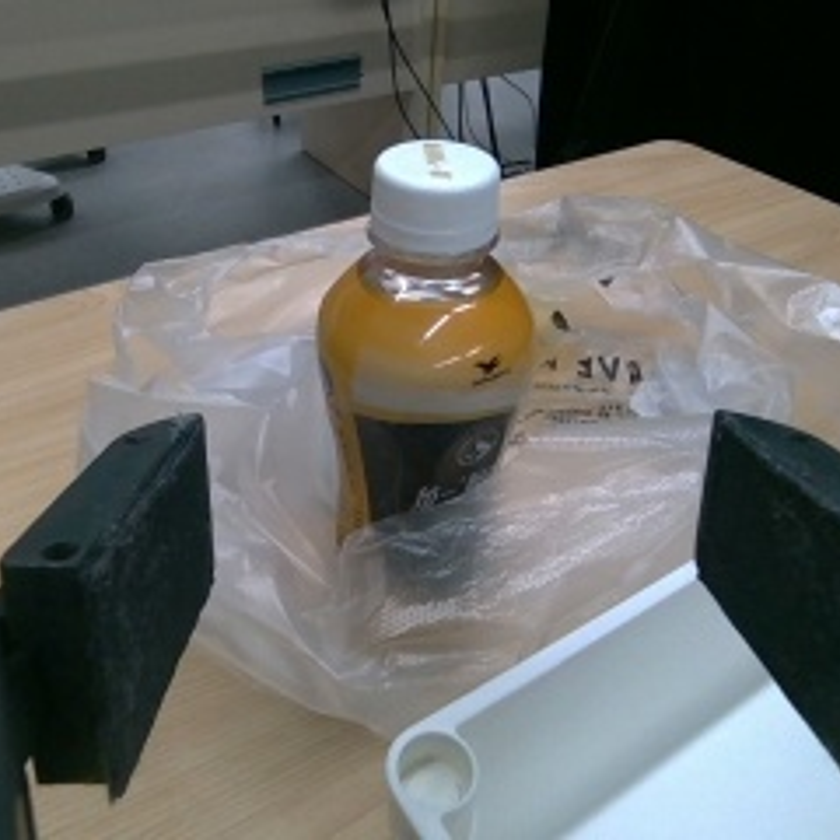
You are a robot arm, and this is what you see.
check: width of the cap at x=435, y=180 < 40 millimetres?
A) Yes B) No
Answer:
A)
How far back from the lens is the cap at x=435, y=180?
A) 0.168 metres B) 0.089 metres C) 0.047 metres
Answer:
A)
